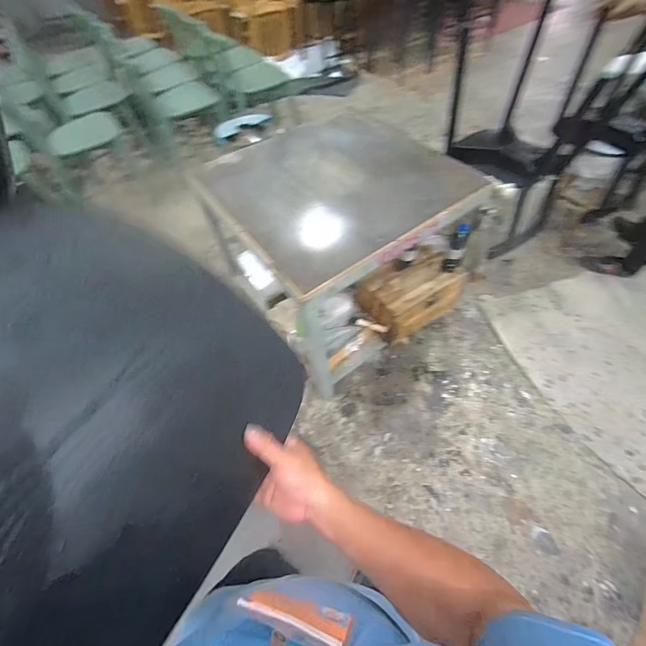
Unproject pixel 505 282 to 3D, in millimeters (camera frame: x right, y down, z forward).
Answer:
(929, -207, 1661)

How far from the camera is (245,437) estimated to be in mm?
412

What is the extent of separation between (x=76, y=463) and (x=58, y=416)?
4.6 cm

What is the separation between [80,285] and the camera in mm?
331

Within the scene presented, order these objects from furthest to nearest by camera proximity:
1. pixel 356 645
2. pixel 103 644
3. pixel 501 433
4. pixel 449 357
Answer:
pixel 449 357 > pixel 501 433 > pixel 103 644 > pixel 356 645

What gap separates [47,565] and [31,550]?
18 millimetres

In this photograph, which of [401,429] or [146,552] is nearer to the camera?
[146,552]

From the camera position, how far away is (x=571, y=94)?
1.41 meters

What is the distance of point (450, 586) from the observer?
1.062 feet

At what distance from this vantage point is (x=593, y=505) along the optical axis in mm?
1162

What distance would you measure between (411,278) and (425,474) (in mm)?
746

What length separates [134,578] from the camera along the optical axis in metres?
0.33

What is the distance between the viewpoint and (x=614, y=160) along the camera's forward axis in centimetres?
149.6

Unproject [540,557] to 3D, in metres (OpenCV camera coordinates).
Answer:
(0.700, 0.750, 1.069)

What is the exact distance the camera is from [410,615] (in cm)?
34.4

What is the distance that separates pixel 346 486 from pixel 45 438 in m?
1.16

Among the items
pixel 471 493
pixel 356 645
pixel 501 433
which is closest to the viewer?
pixel 356 645

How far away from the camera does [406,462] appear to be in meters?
1.29

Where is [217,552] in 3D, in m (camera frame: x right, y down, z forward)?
(-0.115, 0.254, 0.384)

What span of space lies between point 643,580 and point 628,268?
1.38 meters

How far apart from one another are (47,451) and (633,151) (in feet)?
7.02

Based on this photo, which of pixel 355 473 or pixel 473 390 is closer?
pixel 355 473

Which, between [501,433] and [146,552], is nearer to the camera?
[146,552]
